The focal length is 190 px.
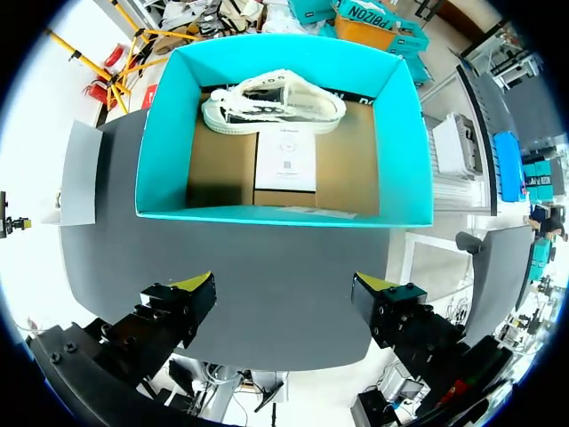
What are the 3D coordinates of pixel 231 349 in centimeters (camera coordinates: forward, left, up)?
(35.1, 13.0, -33.2)

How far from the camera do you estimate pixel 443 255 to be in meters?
0.992

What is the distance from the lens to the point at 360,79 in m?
0.268

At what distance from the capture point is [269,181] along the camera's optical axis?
0.346 meters

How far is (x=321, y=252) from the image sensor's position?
351 millimetres

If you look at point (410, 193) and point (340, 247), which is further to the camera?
point (340, 247)

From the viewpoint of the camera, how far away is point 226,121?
0.964ft

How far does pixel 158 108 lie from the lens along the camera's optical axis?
20.6cm

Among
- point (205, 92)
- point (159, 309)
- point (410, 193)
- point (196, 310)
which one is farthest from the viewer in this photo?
point (205, 92)

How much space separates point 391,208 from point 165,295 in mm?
340

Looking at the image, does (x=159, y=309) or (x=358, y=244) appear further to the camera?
(x=358, y=244)

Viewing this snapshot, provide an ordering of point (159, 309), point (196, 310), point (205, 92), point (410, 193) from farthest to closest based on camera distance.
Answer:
point (205, 92) > point (410, 193) > point (196, 310) > point (159, 309)

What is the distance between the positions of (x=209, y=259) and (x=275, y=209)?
18.1 centimetres

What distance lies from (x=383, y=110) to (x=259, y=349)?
0.584 meters

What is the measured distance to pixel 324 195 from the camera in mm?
347

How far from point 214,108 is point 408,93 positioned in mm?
329

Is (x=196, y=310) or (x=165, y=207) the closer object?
(x=196, y=310)

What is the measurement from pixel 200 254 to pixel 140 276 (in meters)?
0.202

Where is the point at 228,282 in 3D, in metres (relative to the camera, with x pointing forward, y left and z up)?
(0.349, 0.116, -0.143)

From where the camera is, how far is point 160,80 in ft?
0.614

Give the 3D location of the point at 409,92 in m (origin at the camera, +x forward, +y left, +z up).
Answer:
(0.202, -0.195, 0.188)

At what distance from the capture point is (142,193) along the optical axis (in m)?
0.202

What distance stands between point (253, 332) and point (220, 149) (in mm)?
393
